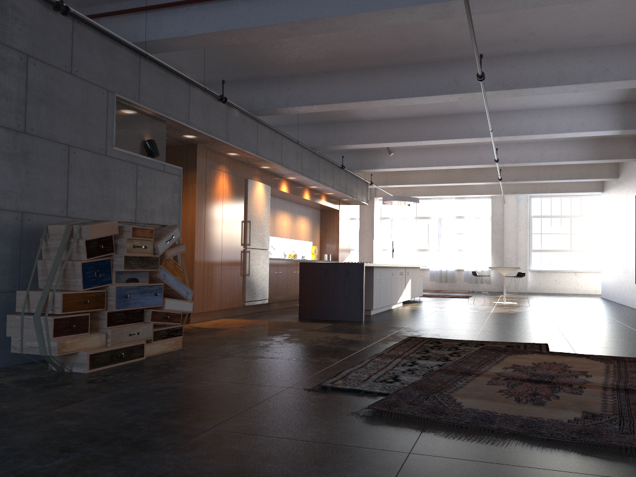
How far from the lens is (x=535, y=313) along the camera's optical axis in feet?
36.4

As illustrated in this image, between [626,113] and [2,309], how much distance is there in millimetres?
10149

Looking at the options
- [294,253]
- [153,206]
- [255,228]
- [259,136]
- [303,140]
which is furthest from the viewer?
[294,253]

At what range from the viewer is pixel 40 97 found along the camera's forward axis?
4.99 meters

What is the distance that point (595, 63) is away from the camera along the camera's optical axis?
24.8 ft

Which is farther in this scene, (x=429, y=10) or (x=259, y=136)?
(x=259, y=136)

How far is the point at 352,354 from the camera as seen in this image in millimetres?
5587

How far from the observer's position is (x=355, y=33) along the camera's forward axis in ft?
23.8

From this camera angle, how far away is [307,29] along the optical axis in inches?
235

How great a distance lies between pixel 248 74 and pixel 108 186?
383 cm

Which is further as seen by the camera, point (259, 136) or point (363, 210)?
point (363, 210)

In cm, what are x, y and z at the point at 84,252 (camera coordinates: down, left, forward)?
(2, 216, 462)

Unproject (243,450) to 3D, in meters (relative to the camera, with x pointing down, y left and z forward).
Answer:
(0.97, 0.47, 2.66)

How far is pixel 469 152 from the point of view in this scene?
45.1 feet

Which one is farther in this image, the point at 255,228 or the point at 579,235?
the point at 579,235

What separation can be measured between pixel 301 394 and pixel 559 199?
19707 mm

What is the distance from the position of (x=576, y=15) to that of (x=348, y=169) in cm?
768

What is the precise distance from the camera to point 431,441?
9.29 ft

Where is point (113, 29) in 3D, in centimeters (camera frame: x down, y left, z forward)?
(-261, 270, 650)

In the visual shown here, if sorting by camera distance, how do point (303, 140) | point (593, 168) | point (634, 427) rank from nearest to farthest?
point (634, 427) → point (303, 140) → point (593, 168)

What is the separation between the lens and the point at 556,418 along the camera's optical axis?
3.19 m

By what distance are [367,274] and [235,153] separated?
3.24m

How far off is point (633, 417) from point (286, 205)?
10356mm
